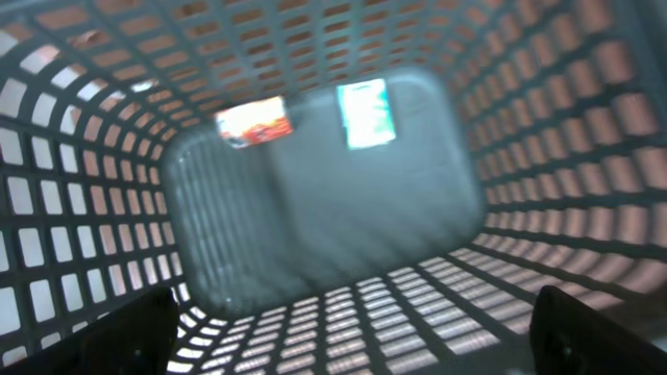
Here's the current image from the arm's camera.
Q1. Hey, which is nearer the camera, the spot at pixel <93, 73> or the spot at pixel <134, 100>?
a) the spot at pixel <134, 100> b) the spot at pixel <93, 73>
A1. b

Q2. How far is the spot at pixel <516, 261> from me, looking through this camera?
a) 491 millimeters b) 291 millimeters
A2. b

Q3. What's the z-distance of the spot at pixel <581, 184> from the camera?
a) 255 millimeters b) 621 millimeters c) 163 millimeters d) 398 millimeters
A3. a

